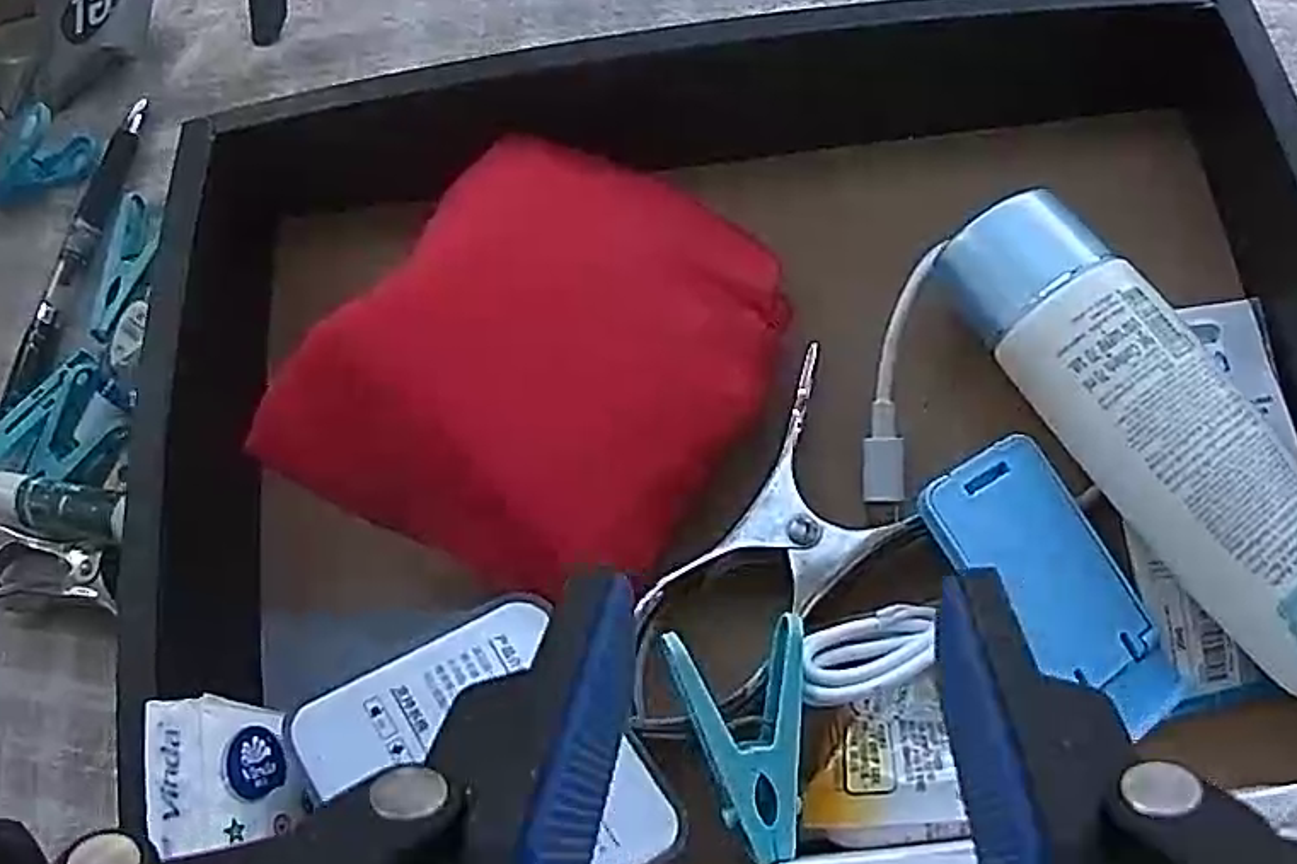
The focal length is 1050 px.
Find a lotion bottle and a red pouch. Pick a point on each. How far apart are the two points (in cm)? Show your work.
Lotion bottle: at (1156, 432), depth ≈ 22.9 cm
Red pouch: at (508, 397), depth ≈ 22.8 cm
Difference in the image plane ≈ 14.7 cm
Depth difference = 22.9 - 22.8 = 0.1 cm
Total distance = √(difference in the image plane² + depth difference²) = √(14.7² + 0.1²) = 14.7 cm
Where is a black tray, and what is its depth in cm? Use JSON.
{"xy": [713, 57], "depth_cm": 27.8}
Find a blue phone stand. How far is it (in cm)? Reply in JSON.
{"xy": [1037, 568], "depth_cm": 23.2}
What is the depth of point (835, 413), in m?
0.273
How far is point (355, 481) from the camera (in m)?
0.221
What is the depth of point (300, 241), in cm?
30.0
